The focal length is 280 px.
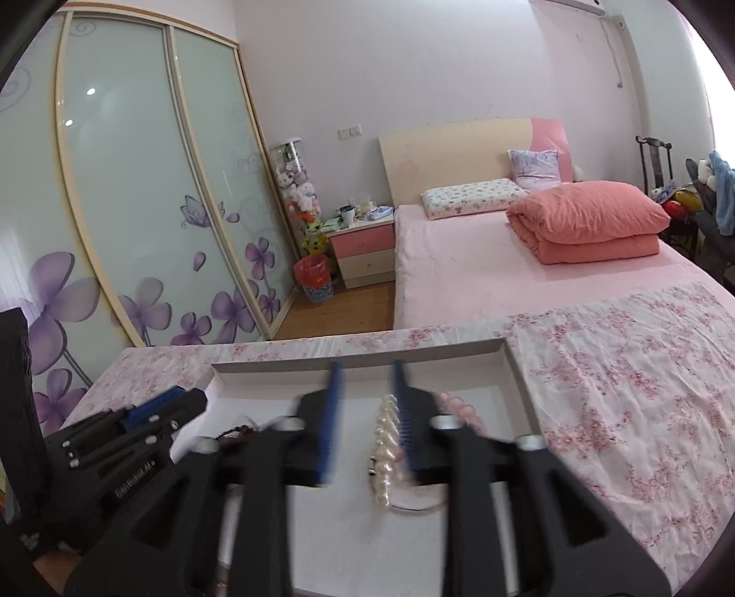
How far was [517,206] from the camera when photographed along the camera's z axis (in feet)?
3.75

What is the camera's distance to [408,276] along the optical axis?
1117 mm

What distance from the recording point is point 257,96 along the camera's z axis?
1.71 m

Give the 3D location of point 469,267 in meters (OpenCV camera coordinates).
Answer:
(0.399, -0.118, 1.052)

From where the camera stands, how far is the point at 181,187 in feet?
3.69

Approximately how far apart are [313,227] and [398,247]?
85.1 centimetres

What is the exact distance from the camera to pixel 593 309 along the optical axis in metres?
0.26

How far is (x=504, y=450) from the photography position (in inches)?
2.47

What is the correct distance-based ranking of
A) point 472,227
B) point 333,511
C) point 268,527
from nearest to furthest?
point 268,527 → point 333,511 → point 472,227

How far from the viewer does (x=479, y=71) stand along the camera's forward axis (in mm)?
1461

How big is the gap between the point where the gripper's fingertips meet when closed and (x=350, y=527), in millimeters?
123

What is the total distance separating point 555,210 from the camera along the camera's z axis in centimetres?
84.3

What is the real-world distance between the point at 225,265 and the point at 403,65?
72.20 inches

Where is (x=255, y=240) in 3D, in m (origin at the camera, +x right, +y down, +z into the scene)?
(-0.736, -0.377, 1.741)

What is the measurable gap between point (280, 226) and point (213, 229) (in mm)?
779

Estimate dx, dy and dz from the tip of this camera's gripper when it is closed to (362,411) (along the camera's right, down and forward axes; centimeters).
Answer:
(-0.5, 6.5, 11.0)

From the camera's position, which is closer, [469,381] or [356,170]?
[469,381]

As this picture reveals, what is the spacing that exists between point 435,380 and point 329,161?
207.6 cm

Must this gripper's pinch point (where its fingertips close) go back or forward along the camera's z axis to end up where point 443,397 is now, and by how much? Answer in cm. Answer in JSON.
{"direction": "forward", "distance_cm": 9.1}

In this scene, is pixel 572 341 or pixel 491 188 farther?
pixel 491 188

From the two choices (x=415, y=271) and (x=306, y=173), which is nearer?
(x=415, y=271)

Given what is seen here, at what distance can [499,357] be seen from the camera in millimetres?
230

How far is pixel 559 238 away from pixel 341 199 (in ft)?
5.43

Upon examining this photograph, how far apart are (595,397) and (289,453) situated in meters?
0.25

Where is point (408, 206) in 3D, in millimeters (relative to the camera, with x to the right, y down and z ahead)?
(299, -660, 1954)

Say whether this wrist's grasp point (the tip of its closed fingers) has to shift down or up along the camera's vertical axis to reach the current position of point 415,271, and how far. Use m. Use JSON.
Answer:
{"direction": "up", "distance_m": 0.144}

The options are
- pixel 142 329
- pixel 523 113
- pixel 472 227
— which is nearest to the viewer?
pixel 142 329
